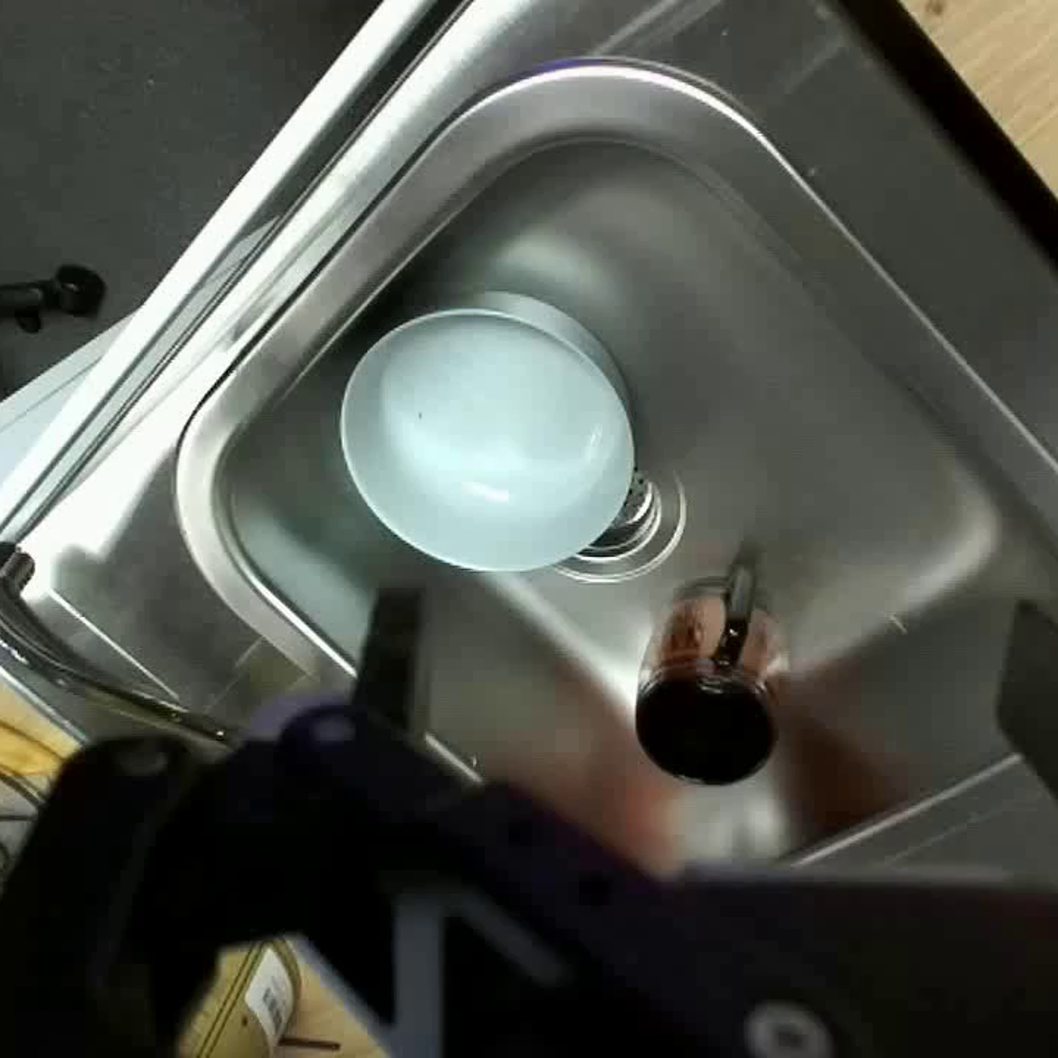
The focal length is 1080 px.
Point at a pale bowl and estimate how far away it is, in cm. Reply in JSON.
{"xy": [487, 441], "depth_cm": 71.1}
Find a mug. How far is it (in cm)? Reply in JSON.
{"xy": [713, 691], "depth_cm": 65.4}
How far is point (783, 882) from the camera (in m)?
0.096
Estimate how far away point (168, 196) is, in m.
1.358
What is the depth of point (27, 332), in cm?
148.8
